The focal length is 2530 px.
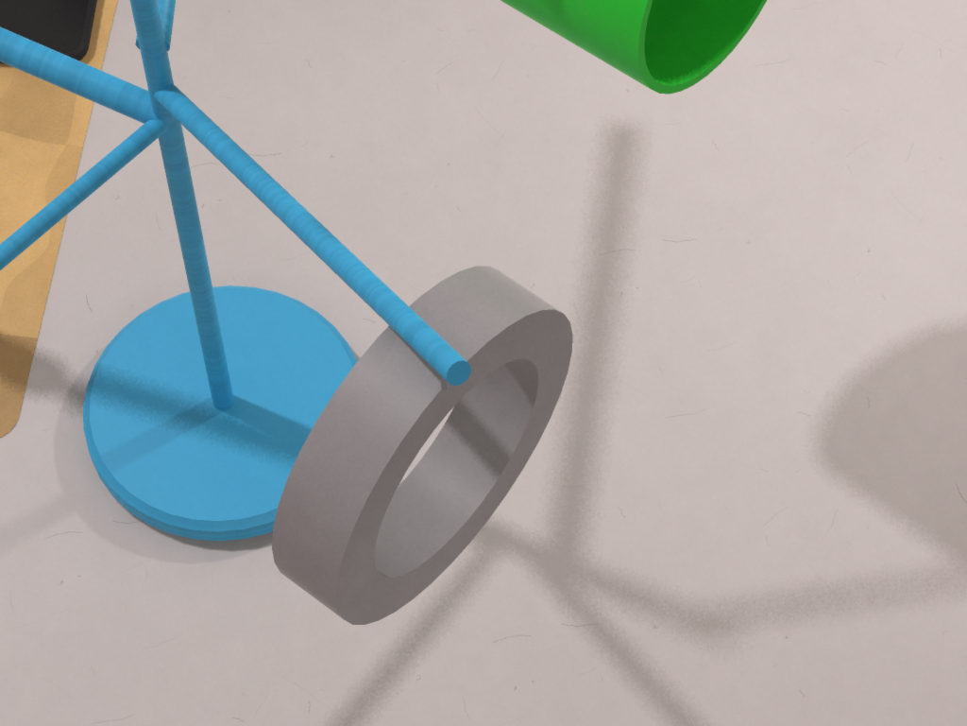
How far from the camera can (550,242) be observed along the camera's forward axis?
1.045 metres

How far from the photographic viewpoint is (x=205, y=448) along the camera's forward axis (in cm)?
98.2

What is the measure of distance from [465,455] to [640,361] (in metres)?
0.252

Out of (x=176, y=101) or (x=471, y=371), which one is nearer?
(x=471, y=371)

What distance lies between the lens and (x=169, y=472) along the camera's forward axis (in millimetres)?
977

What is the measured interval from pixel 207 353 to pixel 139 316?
7.2cm

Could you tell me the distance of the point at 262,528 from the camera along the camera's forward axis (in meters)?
0.971

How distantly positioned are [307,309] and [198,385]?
54 millimetres

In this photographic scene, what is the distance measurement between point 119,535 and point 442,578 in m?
0.127

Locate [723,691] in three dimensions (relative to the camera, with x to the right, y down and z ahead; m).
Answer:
(0.090, 0.122, 0.943)

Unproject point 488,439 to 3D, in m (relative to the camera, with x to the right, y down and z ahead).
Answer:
(0.002, 0.023, 0.772)

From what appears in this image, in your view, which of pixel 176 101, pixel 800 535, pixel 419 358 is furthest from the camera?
pixel 800 535

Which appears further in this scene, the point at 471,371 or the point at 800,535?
the point at 800,535

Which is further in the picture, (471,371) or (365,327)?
(365,327)

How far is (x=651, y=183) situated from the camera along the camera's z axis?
1.060 m

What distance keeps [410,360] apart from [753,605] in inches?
12.24

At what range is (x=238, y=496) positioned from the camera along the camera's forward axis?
97.1cm

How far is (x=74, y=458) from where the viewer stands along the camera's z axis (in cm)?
99.6

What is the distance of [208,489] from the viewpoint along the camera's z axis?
97.3 cm

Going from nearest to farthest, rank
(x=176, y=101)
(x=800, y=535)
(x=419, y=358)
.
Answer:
(x=419, y=358) < (x=176, y=101) < (x=800, y=535)

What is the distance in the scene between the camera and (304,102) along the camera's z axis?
108.3 centimetres

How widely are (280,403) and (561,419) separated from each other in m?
0.111

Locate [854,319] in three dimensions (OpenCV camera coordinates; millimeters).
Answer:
(150, -18, 1025)
